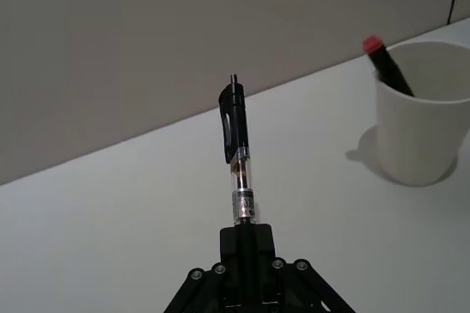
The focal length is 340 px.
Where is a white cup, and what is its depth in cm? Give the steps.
Position in the image: (451, 78)
Edge pixels: (384, 169), (456, 45)
Apparent span = √((456 - 384)² + (169 - 45)²) = 143 px
Real span ≈ 12.5 cm
Distance from the camera = focal length · real span / apparent span = 340 · 12.5 / 143 = 29.7 cm
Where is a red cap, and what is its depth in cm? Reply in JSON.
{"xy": [373, 42], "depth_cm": 24.2}
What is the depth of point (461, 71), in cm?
28.2
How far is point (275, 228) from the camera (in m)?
0.308
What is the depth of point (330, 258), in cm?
27.9
